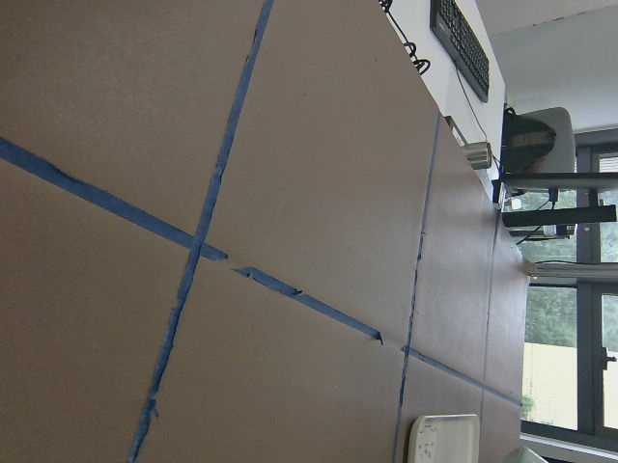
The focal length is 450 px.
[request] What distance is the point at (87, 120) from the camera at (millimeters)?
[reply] 263 mm.
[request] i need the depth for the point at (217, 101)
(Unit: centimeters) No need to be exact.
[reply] 35 cm.
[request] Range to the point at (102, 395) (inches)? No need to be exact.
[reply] 10 in.
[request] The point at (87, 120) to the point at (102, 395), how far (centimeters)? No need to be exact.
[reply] 16 cm.
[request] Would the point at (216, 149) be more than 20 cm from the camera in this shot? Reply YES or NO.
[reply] YES.
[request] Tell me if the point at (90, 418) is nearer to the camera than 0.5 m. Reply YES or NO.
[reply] YES.
